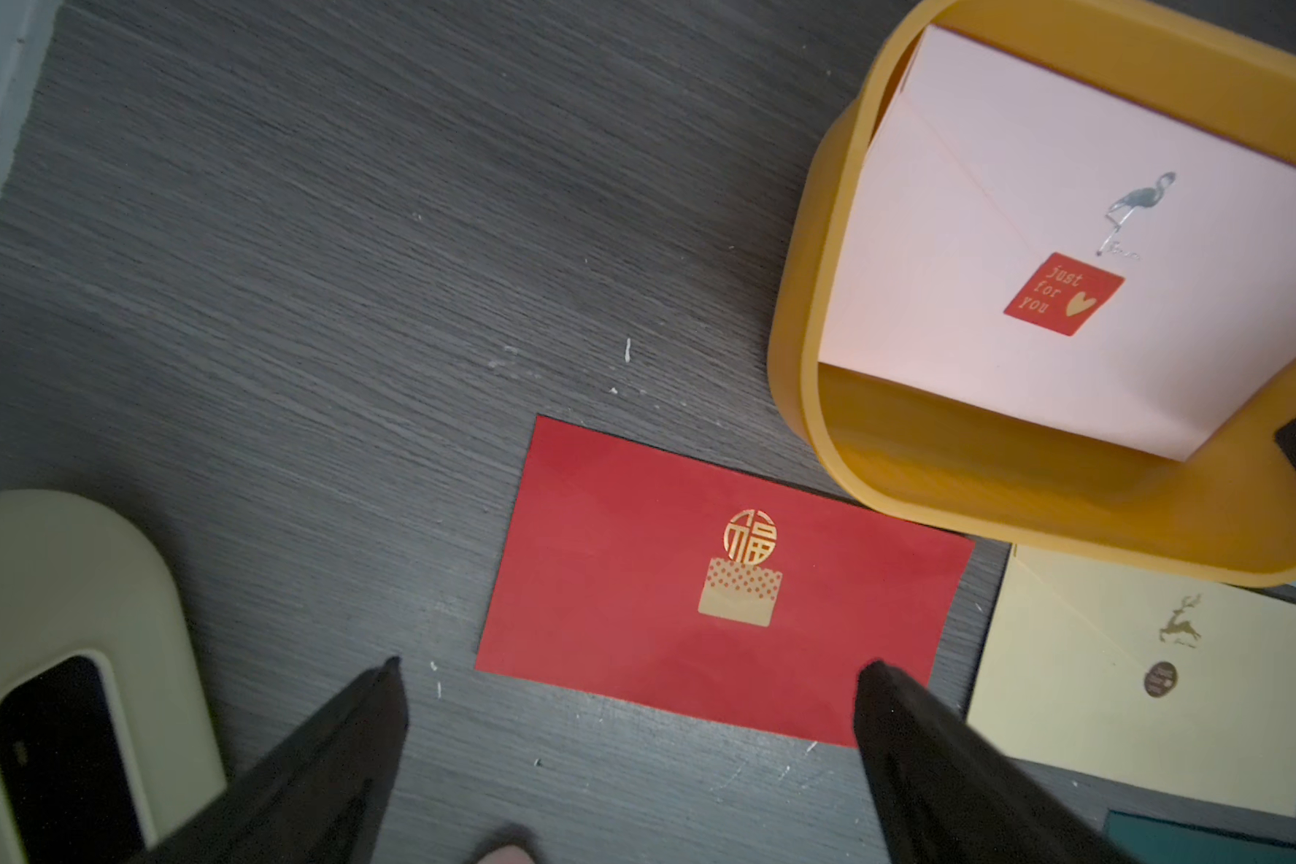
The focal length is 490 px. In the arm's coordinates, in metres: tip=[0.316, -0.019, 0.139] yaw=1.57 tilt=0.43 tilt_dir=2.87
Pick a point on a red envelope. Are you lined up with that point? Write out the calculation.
Red envelope: pixel (589, 545)
Spot straight below the gripper: (584, 527)
Gap right in the image ≈ 0.002 m
Gap up in the image ≈ -0.007 m
Image right, in the arm's axes = (cos(yaw), sin(yaw)) = (cos(1.57), sin(1.57)) = (0.001, 1.000)
Image up, in the arm's axes = (-sin(yaw), cos(yaw)) = (-1.000, 0.001)
Move = gap right × image right + gap up × image up = 0.002 × (0.001, 1.000) + (-0.007) × (-1.000, 0.001) = (0.007, 0.002) m
Goal = tip + move = (0.316, -0.019) + (0.007, 0.002) = (0.323, -0.017) m
Length of the move = √(0.007² + 0.002²) = 0.007 m
Lined up (within 0.02 m)? 0.007 < 0.02, so yes
